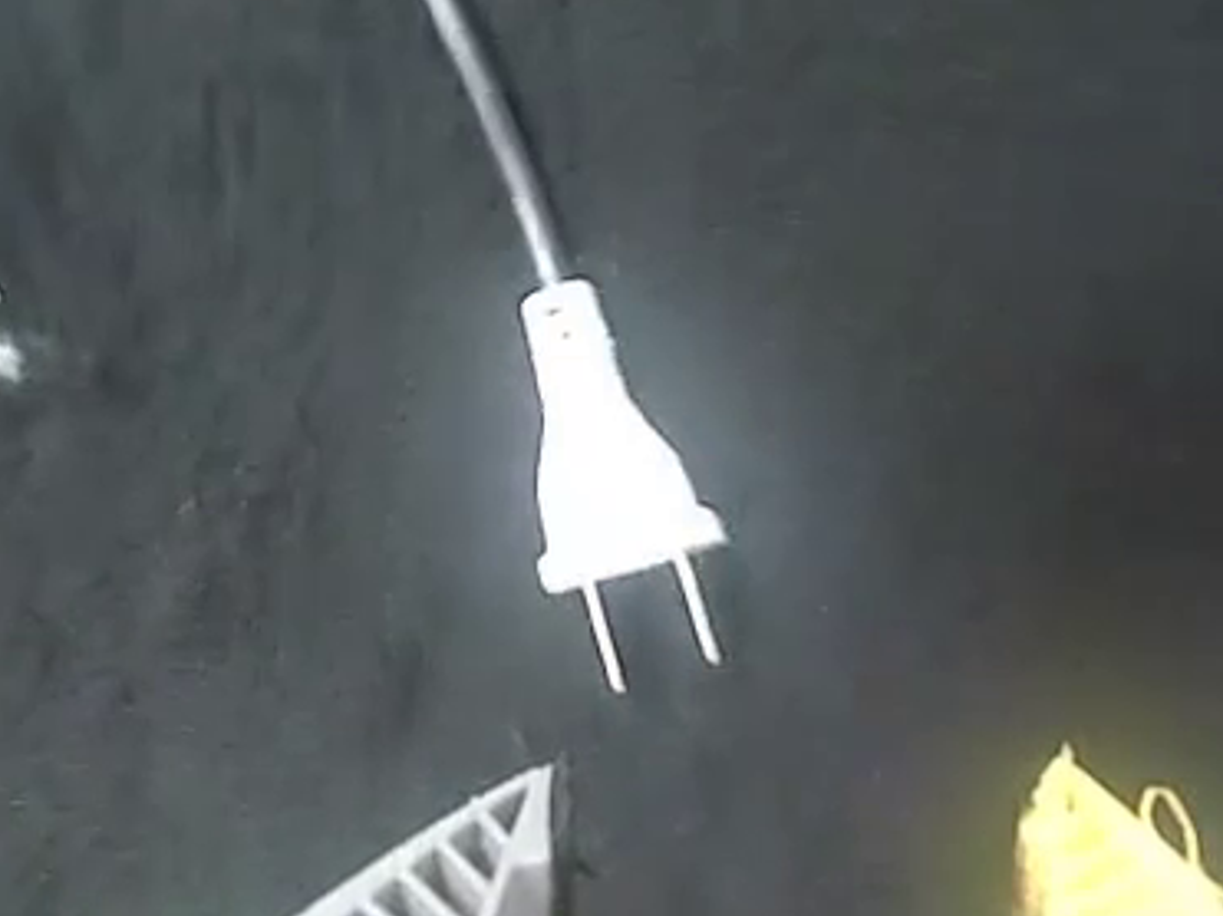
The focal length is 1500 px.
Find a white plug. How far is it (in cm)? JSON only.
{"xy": [621, 505], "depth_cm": 19.4}
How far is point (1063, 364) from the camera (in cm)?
19.5
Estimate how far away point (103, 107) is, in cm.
20.8
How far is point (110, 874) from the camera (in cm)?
21.0
